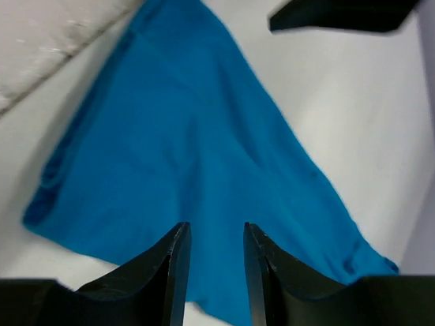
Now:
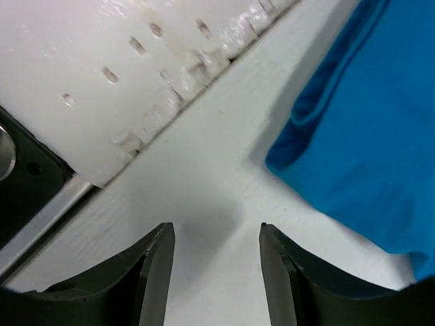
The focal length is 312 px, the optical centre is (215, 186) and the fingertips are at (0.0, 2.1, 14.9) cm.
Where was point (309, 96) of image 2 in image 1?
[54, 164]
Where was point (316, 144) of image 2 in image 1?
[66, 201]
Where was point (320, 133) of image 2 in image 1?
[65, 191]
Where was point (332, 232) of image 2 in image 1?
[99, 269]
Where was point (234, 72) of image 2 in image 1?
out of view
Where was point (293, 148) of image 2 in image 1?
[46, 206]
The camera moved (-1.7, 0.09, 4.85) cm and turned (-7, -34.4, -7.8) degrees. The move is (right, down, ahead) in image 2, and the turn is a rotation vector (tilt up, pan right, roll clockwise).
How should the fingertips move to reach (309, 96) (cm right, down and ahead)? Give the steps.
Same point in image 1: (54, 164)
Lens distortion: small
With the camera's turn undone = (54, 164) rotated by (7, 34.4, 7.8) degrees = (259, 121)
Disparity in x = 259 - 309 = -50 px
Pixels from centre = 259 - 215 = 44 px
Depth = (focal length * move right - pixels from centre * move ahead) / disparity = (312 * (-1.7) - 44 * 4.85) / (-50) = (-530.4 - 213.4) / (-50) = -743.8 / (-50) = 14.9 cm
Right of the camera = (x - centre x) * depth / focal length = (309 - 215) * 14.9 / 312 = 4.5 cm
Down from the camera = (y - centre y) * depth / focal length = (96 - 186) * 14.9 / 312 = -4.3 cm
Offset = (right, down, depth) - fingertips = (4.5, -4.3, 14.9) - (0.0, 2.1, 14.9) = (4.5, -6.4, 0.0) cm
Between the fingers? no
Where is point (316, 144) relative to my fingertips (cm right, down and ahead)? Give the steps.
Same point in image 1: (66, 201)
Lens distortion: small
With the camera's turn undone = (66, 201) rotated by (7, 34.4, 7.8) degrees = (265, 156)
Disparity in x = 265 - 316 = -51 px
Pixels from centre = 265 - 215 = 50 px
Depth = (focal length * move right - pixels from centre * move ahead) / disparity = (312 * (-1.7) - 50 * 4.85) / (-51) = (-530.4 - 242.5) / (-51) = -772.9 / (-51) = 15.2 cm
Right of the camera = (x - centre x) * depth / focal length = (316 - 215) * 15.2 / 312 = 4.9 cm
Down from the camera = (y - centre y) * depth / focal length = (144 - 186) * 15.2 / 312 = -2.0 cm
Offset = (right, down, depth) - fingertips = (4.9, -2.0, 15.2) - (0.0, 2.1, 14.9) = (4.9, -4.1, 0.3) cm
Between the fingers? no
